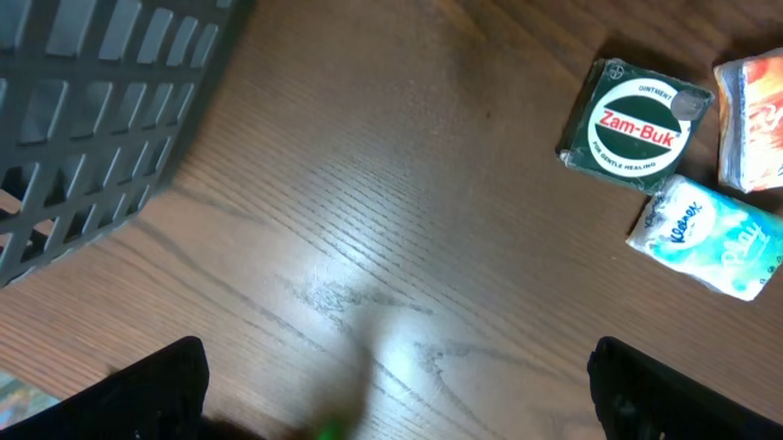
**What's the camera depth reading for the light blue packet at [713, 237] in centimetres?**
23.2cm.

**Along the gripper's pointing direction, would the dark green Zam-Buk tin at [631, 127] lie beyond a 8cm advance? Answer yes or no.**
Yes.

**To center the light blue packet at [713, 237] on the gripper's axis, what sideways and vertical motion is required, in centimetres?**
Right: 18.9cm, down: 3.9cm.

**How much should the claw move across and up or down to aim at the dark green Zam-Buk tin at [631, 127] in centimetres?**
Right: 13.8cm, up: 2.0cm.

